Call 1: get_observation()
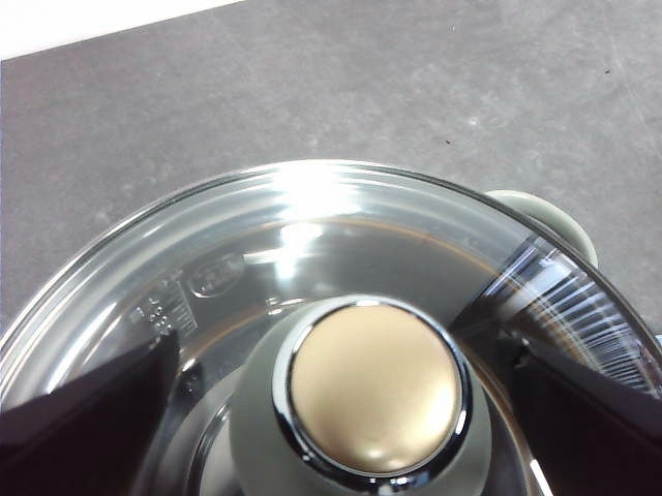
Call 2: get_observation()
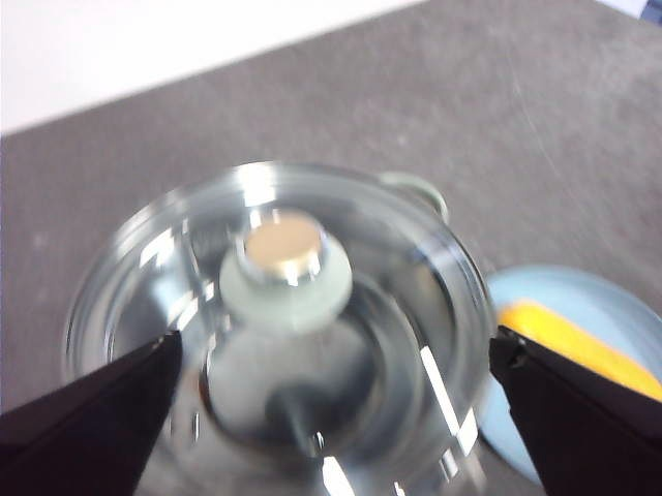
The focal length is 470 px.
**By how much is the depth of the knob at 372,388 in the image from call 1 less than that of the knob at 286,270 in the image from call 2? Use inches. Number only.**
4.7

